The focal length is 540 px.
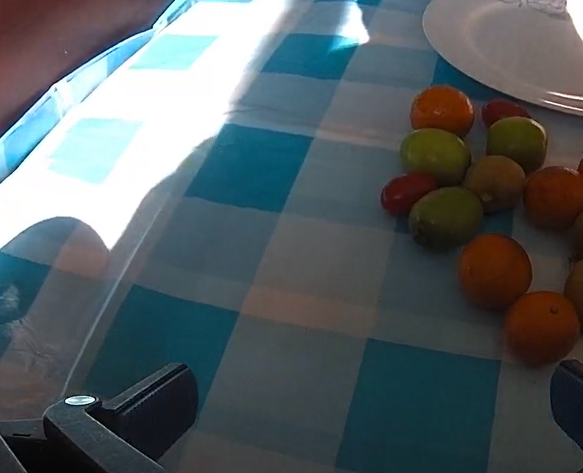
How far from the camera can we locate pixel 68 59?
13.89 inches

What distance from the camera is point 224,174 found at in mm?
292

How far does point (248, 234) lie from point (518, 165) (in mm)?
134

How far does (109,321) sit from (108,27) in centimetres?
25.2

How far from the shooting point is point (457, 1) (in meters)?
0.378

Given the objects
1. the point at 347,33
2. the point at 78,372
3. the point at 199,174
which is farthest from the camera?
the point at 347,33

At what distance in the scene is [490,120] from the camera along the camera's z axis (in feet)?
0.917

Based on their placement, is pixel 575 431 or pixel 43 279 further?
pixel 43 279

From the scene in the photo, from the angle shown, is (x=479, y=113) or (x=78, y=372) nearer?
(x=78, y=372)

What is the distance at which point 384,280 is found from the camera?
23.7 centimetres

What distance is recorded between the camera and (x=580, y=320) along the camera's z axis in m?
0.197

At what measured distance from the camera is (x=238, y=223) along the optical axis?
0.880 feet

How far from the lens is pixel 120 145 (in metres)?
0.321

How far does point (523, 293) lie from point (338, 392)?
0.085 m

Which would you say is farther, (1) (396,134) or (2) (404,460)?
(1) (396,134)

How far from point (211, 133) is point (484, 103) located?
0.540 ft

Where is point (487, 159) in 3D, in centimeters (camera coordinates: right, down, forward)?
(9.2, -3.7, 24.5)

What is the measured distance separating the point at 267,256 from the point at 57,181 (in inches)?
5.81

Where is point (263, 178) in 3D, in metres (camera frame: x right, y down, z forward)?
(-0.015, -0.031, 0.286)

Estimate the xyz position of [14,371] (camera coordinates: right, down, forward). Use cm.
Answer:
(-13.3, 6.2, 22.9)

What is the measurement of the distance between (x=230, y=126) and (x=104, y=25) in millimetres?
159

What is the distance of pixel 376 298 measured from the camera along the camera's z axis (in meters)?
0.232

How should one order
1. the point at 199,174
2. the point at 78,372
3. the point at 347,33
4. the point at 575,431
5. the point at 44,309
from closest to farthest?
the point at 575,431 < the point at 78,372 < the point at 44,309 < the point at 199,174 < the point at 347,33
